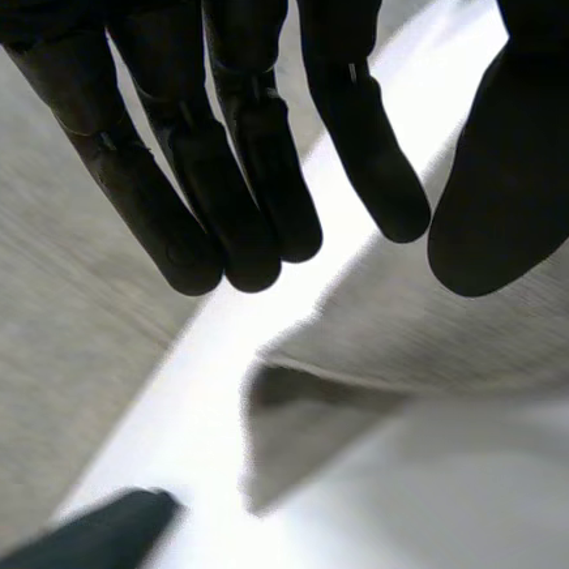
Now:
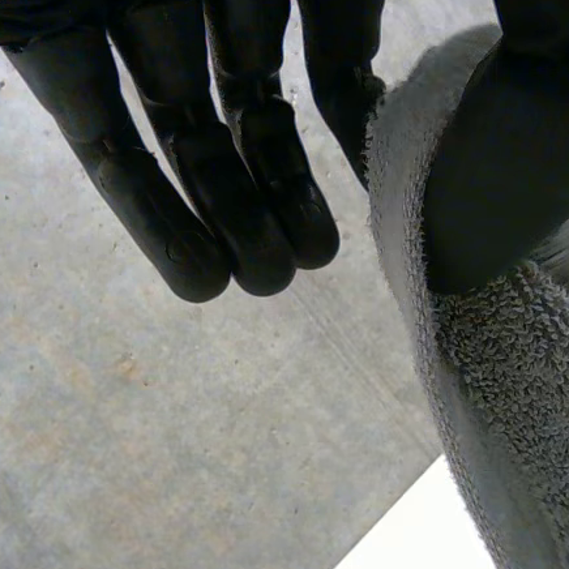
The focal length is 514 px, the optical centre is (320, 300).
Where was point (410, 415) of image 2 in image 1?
[122, 295]
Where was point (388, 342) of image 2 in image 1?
[64, 200]
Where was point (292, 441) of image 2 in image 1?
out of view
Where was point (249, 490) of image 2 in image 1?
out of view
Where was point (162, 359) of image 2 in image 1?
out of view
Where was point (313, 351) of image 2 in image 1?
out of view
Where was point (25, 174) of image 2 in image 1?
out of view
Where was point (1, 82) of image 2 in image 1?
out of view
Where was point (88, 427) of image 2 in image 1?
out of view
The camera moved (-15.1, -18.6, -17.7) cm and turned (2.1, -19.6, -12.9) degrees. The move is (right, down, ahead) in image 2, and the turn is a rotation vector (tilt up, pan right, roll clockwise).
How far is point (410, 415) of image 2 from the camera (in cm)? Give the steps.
In image 1: (122, 295)
Lens distortion: small
With the camera's turn undone = (122, 295) rotated by (-2.1, 19.6, 12.9) degrees = (309, 291)
Disparity in y = 291 - 415 = -124 px
Pixels from centre = 291 - 300 = -9 px
Depth = (focal length * move down - pixels from centre * move ahead) / disparity = (514 * (-18.6) - (-9) * (-17.7)) / (-124) = (-9560.4 - 159.3) / (-124) = -9719.7 / (-124) = 78.4 cm
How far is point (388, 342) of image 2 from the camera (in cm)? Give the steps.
In image 1: (64, 200)
Lens distortion: small
With the camera's turn undone = (64, 200) rotated by (-2.1, 19.6, 12.9) degrees = (281, 197)
Disparity in y = 197 - 342 = -145 px
Pixels from centre = 197 - 300 = -103 px
Depth = (focal length * move down - pixels from centre * move ahead) / disparity = (514 * (-18.6) - (-103) * (-17.7)) / (-145) = (-9560.4 - 1823.1) / (-145) = -11383.5 / (-145) = 78.5 cm
